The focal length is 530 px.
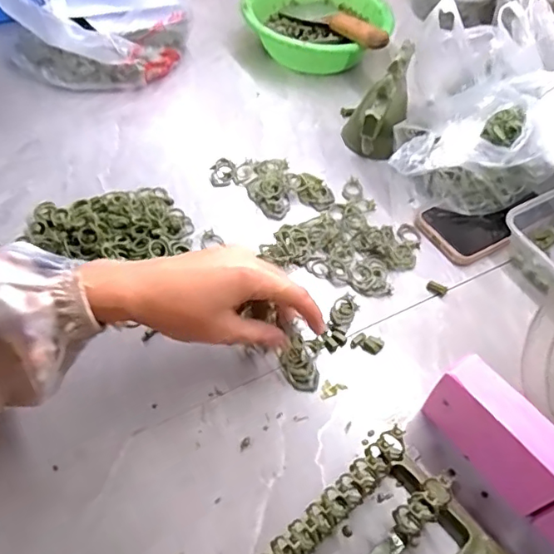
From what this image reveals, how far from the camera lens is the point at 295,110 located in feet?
2.252

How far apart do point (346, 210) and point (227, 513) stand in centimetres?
32.8

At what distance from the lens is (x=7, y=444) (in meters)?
0.393

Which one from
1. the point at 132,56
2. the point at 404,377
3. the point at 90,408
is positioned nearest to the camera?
the point at 90,408

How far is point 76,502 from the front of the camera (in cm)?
37.6

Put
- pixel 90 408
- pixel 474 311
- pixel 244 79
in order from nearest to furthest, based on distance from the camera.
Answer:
1. pixel 90 408
2. pixel 474 311
3. pixel 244 79

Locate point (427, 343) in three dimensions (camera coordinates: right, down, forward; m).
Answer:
(0.140, 0.061, 0.486)

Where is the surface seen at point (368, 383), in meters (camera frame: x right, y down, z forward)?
(0.080, 0.093, 0.454)

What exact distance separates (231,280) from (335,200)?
25.2cm

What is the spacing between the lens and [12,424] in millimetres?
396

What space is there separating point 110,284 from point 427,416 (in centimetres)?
27.2

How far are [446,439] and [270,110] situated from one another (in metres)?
0.453

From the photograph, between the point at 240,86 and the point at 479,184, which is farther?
the point at 240,86

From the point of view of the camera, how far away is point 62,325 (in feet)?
1.089

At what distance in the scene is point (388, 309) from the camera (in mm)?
503

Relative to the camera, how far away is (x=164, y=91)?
0.691 metres

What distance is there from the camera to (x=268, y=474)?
0.398m

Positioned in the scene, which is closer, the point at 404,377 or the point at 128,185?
the point at 404,377

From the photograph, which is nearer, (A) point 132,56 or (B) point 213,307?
(B) point 213,307

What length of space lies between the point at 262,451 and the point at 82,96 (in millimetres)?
500

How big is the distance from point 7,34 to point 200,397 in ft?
1.998

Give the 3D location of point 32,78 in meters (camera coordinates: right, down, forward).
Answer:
(-0.305, -0.247, 0.664)

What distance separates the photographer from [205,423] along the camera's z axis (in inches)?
16.51
